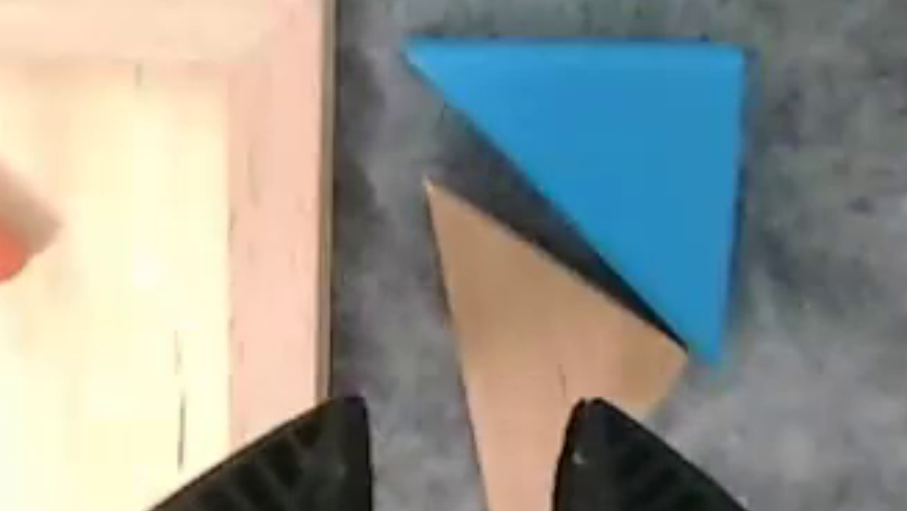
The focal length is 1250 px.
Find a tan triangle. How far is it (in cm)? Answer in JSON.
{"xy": [545, 345], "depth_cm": 14.0}
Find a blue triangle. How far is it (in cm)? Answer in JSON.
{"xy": [625, 131], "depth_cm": 12.9}
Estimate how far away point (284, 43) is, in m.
0.125
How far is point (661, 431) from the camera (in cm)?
14.6
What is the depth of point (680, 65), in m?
0.127
